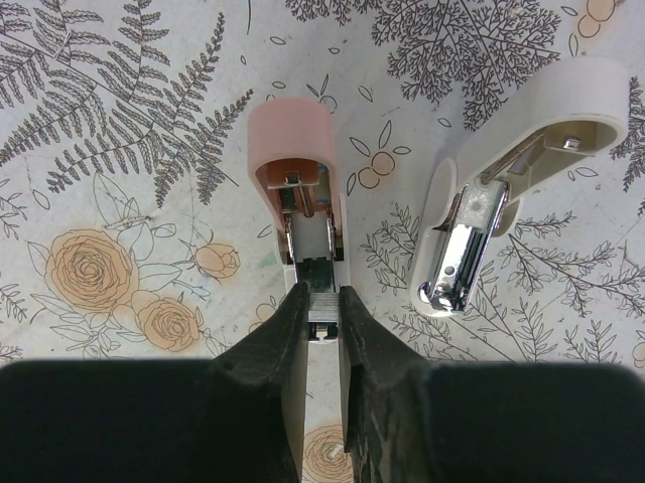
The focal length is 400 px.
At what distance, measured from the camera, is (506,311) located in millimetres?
176

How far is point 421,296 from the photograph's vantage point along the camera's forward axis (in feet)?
0.540

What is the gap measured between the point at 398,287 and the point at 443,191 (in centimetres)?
5.1

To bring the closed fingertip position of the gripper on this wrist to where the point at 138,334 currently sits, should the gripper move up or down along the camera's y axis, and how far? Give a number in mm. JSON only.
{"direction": "down", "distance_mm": 22}

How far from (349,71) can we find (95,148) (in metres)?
0.106

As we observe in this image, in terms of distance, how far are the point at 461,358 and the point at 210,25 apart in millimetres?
175

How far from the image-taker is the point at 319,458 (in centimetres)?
19.9

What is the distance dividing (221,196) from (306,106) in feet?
0.271

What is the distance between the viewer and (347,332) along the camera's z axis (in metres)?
0.098

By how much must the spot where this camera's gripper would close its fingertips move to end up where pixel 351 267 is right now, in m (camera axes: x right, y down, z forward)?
(0.012, -0.009, 0.021)

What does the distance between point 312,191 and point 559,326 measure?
0.444 feet

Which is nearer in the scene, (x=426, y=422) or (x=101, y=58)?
(x=426, y=422)

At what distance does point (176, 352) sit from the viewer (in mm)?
183

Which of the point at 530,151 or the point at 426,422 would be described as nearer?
the point at 426,422

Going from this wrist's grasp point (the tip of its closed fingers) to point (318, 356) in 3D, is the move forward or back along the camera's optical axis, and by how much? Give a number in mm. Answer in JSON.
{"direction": "forward", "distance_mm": 34}

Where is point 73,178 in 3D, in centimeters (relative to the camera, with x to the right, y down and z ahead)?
(-10.4, -2.8, 16.1)

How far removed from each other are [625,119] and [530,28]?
0.261 feet

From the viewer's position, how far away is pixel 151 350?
183 millimetres

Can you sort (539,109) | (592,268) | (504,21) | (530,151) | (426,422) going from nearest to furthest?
1. (426,422)
2. (539,109)
3. (530,151)
4. (504,21)
5. (592,268)

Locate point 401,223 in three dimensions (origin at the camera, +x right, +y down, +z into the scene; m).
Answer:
(0.032, -0.009, 0.165)

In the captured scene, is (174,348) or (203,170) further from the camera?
(174,348)

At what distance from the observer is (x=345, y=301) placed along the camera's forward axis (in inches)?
4.85

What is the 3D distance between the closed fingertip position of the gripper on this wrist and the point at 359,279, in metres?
0.028

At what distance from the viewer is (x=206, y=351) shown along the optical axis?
0.183 meters

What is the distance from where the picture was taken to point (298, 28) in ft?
0.476

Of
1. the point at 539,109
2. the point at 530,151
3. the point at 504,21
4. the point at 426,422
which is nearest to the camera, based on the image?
the point at 426,422

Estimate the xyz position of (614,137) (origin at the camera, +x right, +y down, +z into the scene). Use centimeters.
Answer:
(6.6, -2.5, 8.9)
